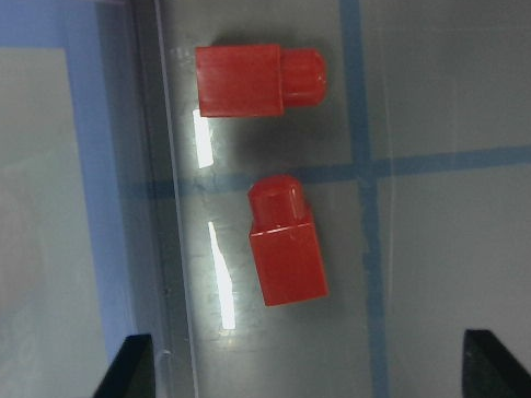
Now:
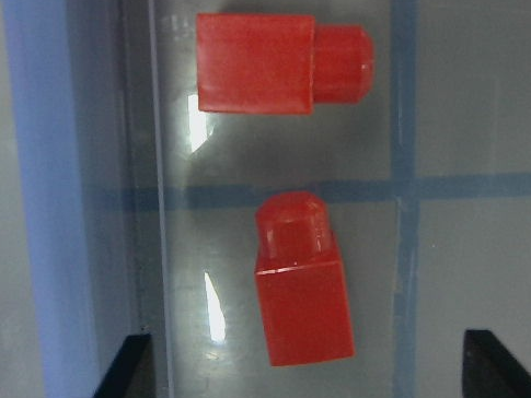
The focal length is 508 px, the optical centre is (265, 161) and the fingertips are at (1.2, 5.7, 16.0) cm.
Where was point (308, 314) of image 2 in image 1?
[290, 263]
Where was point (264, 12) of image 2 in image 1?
[243, 44]
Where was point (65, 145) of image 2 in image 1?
[106, 148]
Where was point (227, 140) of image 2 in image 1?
[223, 139]
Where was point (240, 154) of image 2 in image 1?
[234, 150]
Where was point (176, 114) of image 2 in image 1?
[184, 121]
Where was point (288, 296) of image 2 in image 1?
[275, 252]
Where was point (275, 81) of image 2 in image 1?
[254, 92]
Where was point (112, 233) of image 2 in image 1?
[141, 216]
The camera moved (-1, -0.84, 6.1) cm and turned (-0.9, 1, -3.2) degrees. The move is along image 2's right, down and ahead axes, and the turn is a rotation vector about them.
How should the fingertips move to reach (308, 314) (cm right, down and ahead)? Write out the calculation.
Same point in image 1: (290, 263)
Lens distortion: small
Without the rotation = (290, 263) rotated by (0.9, -1, 3.2) degrees = (276, 256)
Parallax in y = 256 - 314 = -58 px
Pixels from centre = 256 - 161 = 95 px
Depth = (focal length × move down - pixels from centre × move ahead) / parallax = (508 × (-0.84) - 95 × 6.1) / (-58) = (-426.72 - 579.5) / (-58) = -1006.22 / (-58) = 17.3 cm
Right of the camera = (x - centre x) × depth / focal length = (308 - 265) × 17.3 / 508 = 1.5 cm
Down from the camera = (y - centre y) × depth / focal length = (314 - 161) × 17.3 / 508 = 5.2 cm
From the fingertips = (right, down, depth) - fingertips = (1.5, 5.2, 17.3) - (1.2, 5.7, 16.0) = (0.3, -0.5, 1.3) cm
Would the fingertips close on that exact spot? maybe
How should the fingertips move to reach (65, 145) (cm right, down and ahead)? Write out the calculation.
Same point in image 1: (106, 148)
Lens distortion: small
Without the rotation = (106, 148) rotated by (0.9, -1, 3.2) degrees = (97, 131)
Parallax in x = 97 - 65 = 32 px
Pixels from centre = 97 - 265 = -168 px
Depth = (focal length × move right - pixels from centre × move ahead) / parallax = (508 × (-1) - (-168) × 6.1) / 32 = (-508 - (-1024.8)) / 32 = 516.8 / 32 = 16.1 cm
Right of the camera = (x - centre x) × depth / focal length = (65 - 265) × 16.1 / 508 = -6.3 cm
Down from the camera = (y - centre y) × depth / focal length = (145 - 161) × 16.1 / 508 = -0.5 cm
From the fingertips = (right, down, depth) - fingertips = (-6.3, -0.5, 16.1) - (1.2, 5.7, 16.0) = (-7.5, -6.2, 0.1) cm
Would the fingertips close on that exact spot? no
